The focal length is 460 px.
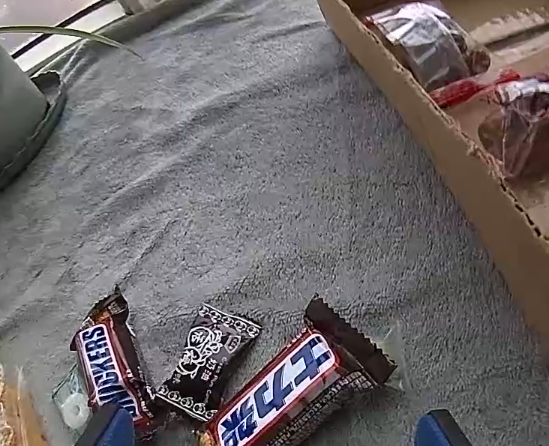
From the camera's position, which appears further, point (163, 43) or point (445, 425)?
point (163, 43)

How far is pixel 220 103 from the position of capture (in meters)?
0.276

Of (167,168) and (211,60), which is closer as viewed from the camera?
(167,168)

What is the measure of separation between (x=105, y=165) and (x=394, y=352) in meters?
0.225

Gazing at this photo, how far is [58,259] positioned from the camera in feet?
0.875

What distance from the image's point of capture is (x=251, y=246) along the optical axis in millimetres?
212

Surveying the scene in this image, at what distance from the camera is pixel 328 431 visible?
15.4 centimetres

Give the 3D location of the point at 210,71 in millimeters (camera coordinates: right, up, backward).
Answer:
(-43, 105, -306)

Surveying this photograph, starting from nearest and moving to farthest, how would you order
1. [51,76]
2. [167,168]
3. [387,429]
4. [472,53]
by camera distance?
[387,429] → [472,53] → [167,168] → [51,76]

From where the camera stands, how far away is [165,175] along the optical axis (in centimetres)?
26.0

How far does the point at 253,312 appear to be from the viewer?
0.632 feet

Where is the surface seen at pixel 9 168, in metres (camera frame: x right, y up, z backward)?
(-0.216, 0.052, -0.335)

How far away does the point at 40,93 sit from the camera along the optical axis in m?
0.385

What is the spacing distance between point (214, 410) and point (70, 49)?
1.355 feet

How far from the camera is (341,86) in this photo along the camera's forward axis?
0.247 meters

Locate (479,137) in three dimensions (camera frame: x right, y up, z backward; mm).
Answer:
(84, 38, -177)

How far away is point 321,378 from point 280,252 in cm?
7.0

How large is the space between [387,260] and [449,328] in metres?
0.039

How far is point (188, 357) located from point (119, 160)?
16.3 cm

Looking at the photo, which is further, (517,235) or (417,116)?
(417,116)

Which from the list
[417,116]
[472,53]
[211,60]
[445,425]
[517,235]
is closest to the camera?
[445,425]

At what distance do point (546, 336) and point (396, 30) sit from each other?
6.01 inches

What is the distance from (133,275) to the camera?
0.233 m
